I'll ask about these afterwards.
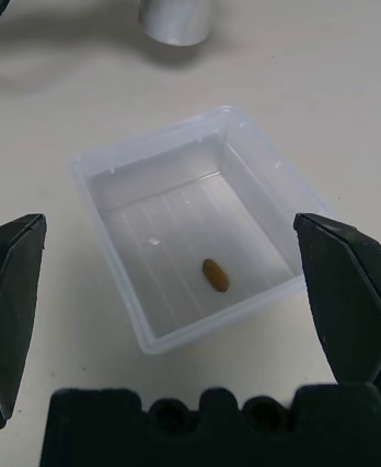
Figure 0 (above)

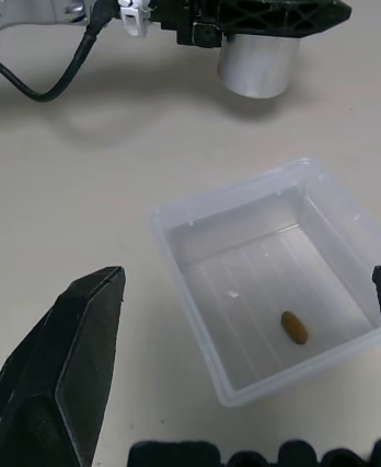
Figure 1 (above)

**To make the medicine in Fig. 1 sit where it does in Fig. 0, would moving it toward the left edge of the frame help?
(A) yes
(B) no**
A

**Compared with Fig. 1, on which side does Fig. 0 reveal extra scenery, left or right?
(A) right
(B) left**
A

